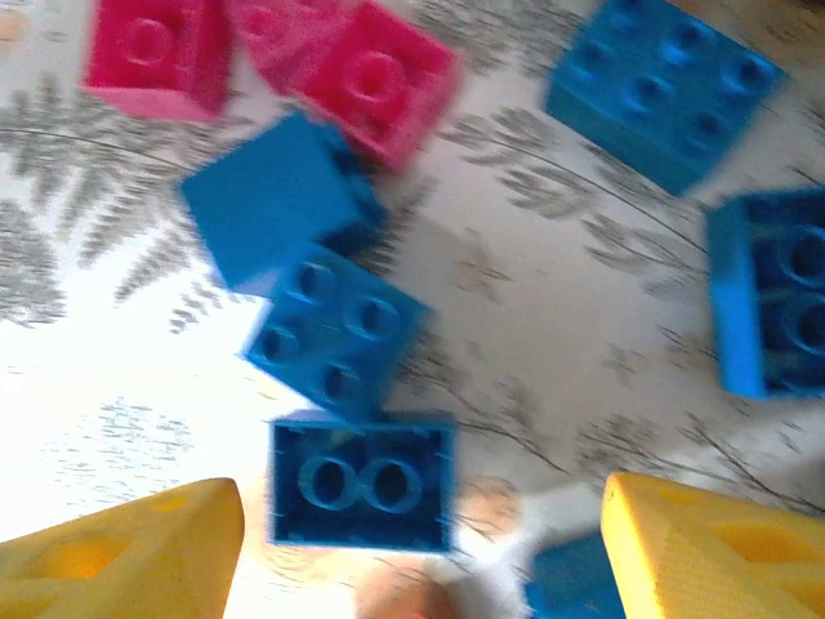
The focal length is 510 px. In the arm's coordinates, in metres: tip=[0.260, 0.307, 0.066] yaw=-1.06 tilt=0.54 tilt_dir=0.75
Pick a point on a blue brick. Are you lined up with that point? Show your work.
Blue brick: at (368, 484)
Spot straight below the gripper: (439, 464)
Gap right in the picture ≈ -0.019 m
Gap up in the picture ≈ -0.004 m
Picture right, in the arm's axes = (cos(yaw), sin(yaw)) = (cos(-1.06), sin(-1.06)) = (0.489, -0.872)
Picture up, in the arm's axes = (-sin(yaw), cos(yaw)) = (0.872, 0.489)
Move = gap right · picture right + gap up · picture up = -0.019 · (0.489, -0.872) + (-0.004) · (0.872, 0.489) = (-0.013, 0.015) m
Goal = tip + move = (0.260, 0.307) + (-0.013, 0.015) = (0.247, 0.322) m
Length of the move = √((-0.013)² + 0.015²) = 0.01985 m
Lined up (within 0.02 m)? 0.01985 < 0.02, so yes
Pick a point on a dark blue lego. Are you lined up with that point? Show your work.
Dark blue lego: at (293, 186)
Spot straight below the gripper: (439, 464)
Gap right in the picture ≈ -0.033 m
Gap up in the picture ≈ 0.068 m
Picture right, in the arm's axes = (cos(yaw), sin(yaw)) = (cos(-1.06), sin(-1.06)) = (0.489, -0.872)
Picture up, in the arm's axes = (-sin(yaw), cos(yaw)) = (0.872, 0.489)
Move = gap right · picture right + gap up · picture up = -0.033 · (0.489, -0.872) + 0.068 · (0.872, 0.489) = (0.043, 0.062) m
Goal = tip + move = (0.260, 0.307) + (0.043, 0.062) = (0.303, 0.369) m
Length of the move = √(0.043² + 0.062²) = 0.075 m
Lined up (within 0.02 m)? 0.075 ≥ 0.02, so no
